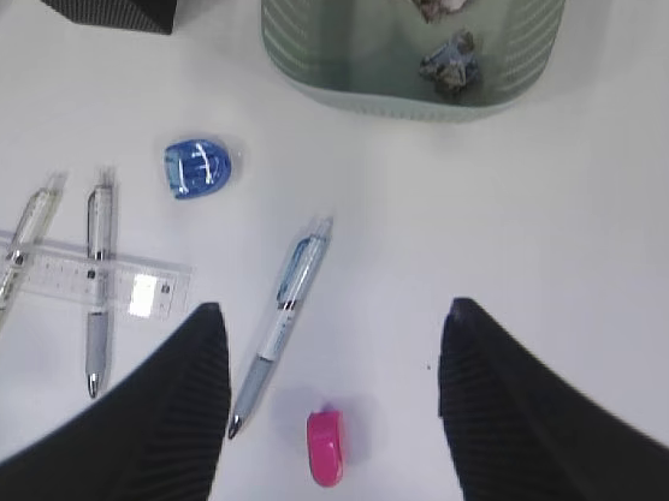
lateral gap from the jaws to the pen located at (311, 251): Left: 0.8 centimeters
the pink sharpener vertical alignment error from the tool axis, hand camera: Down: 19.3 centimeters
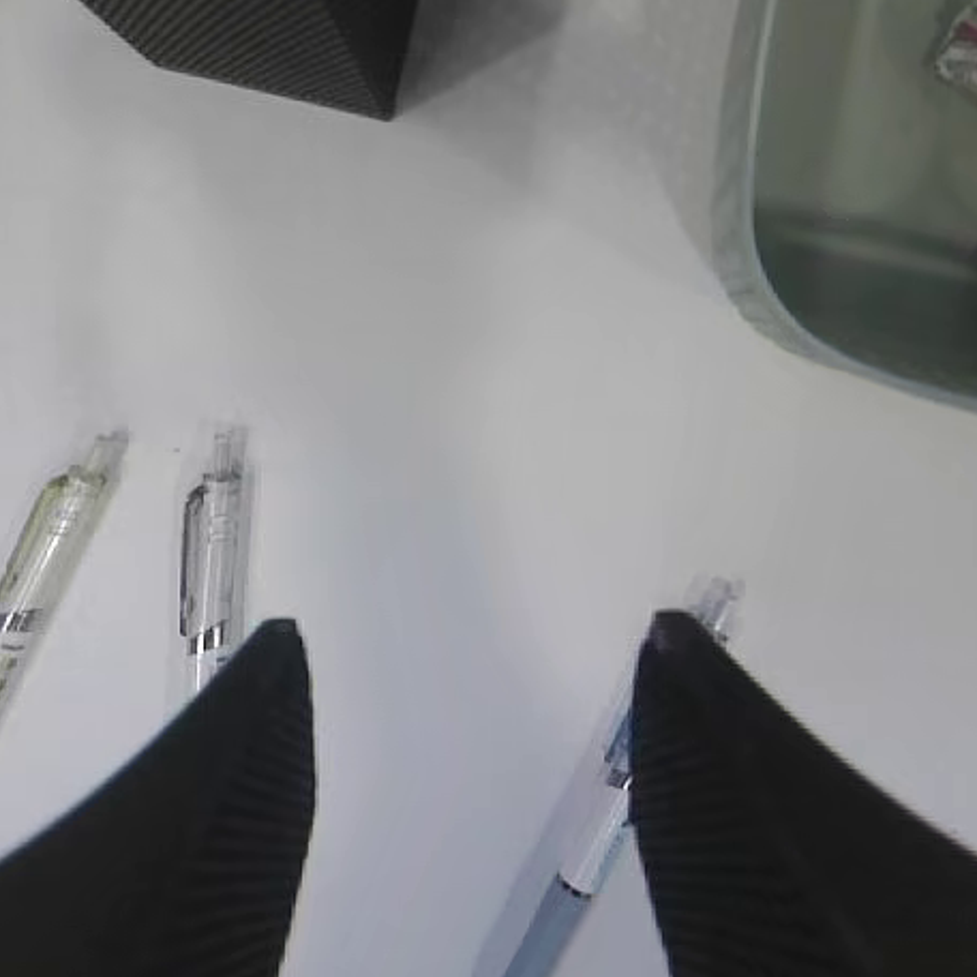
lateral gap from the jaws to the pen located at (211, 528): Left: 7.0 centimeters
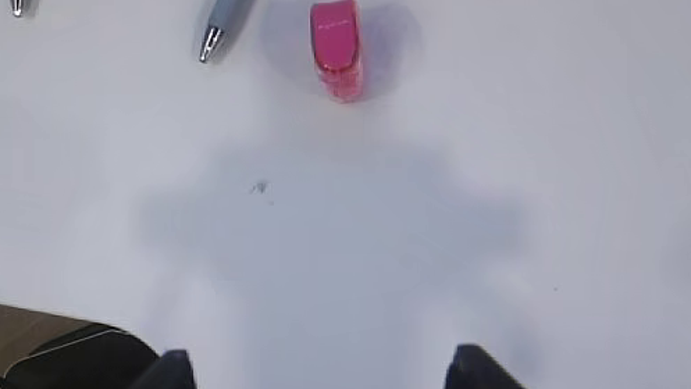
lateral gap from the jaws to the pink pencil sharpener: Right: 1.2 centimeters
